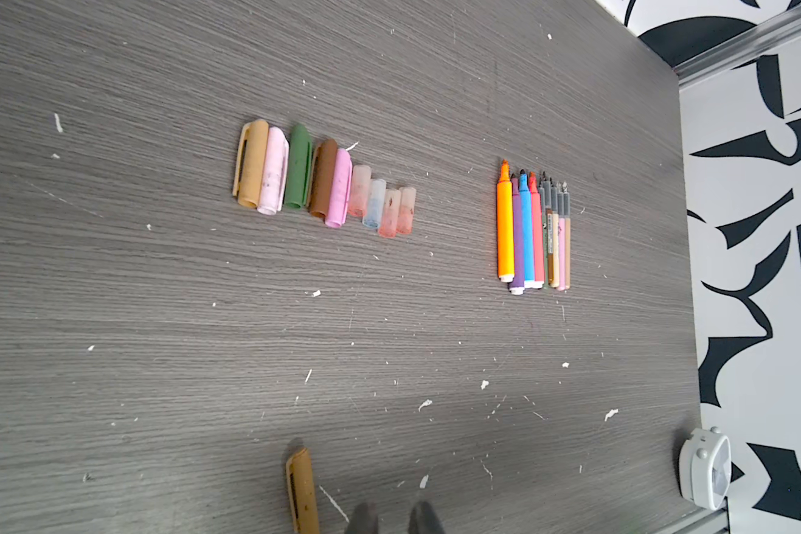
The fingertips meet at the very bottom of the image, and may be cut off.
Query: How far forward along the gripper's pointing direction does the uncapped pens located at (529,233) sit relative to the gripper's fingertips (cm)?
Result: 36cm.
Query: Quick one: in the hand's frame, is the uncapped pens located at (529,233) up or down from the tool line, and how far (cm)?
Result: Down by 5cm.
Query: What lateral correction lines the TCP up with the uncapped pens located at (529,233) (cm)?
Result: Right by 15cm.
